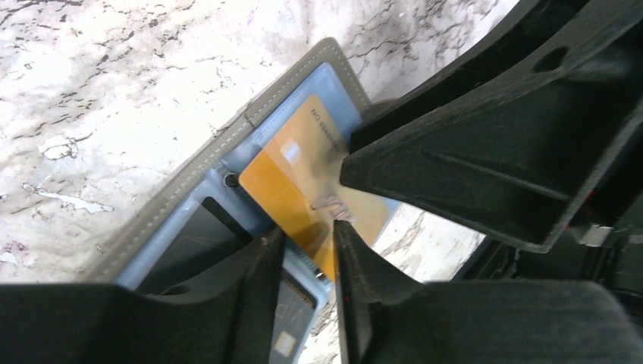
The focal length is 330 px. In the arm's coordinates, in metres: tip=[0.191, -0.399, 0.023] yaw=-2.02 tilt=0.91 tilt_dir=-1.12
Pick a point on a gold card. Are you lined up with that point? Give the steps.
Gold card: pixel (289, 178)
Going straight down, the gripper lands at: (305, 225)
Gap right in the image ≈ -0.006 m
Gap up in the image ≈ 0.022 m
Image right, in the arm's axes = (cos(yaw), sin(yaw)) = (cos(-2.02), sin(-2.02)) = (-0.434, -0.901)
Image up, in the arm's axes = (-sin(yaw), cos(yaw)) = (0.901, -0.434)
Move = gap right × image right + gap up × image up = -0.006 × (-0.434, -0.901) + 0.022 × (0.901, -0.434) = (0.022, -0.004) m
Target = tip + move = (0.191, -0.399) + (0.022, -0.004) = (0.213, -0.403) m
Length of the move = √(0.022² + (-0.004)²) = 0.022 m
Lined up (within 0.02 m)? 0.022 ≥ 0.02, so no
